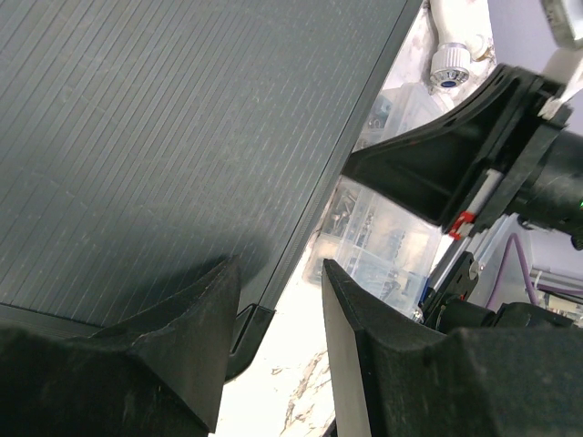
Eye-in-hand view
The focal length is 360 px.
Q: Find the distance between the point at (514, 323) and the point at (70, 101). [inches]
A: 18.5 inches.
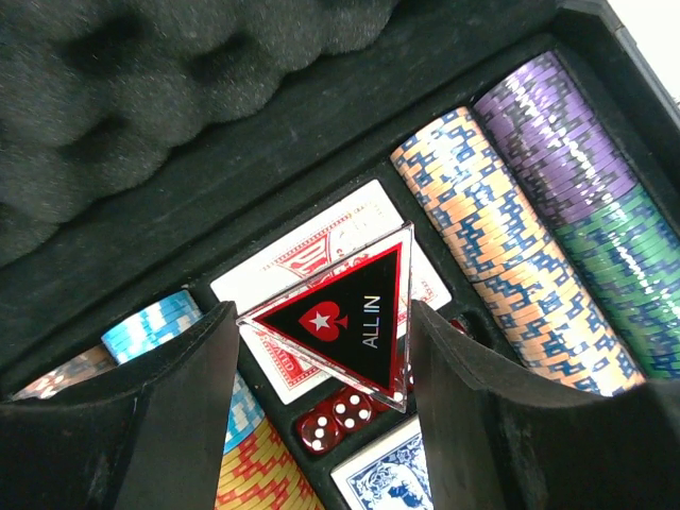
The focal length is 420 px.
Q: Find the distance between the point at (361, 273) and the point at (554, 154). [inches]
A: 4.0 inches.
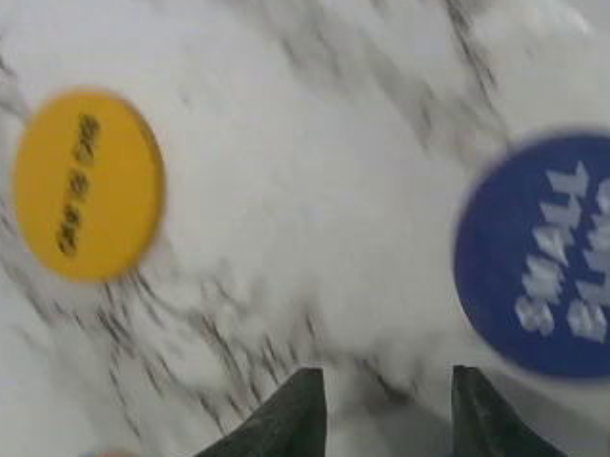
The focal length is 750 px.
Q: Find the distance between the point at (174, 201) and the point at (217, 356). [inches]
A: 1.5 inches.
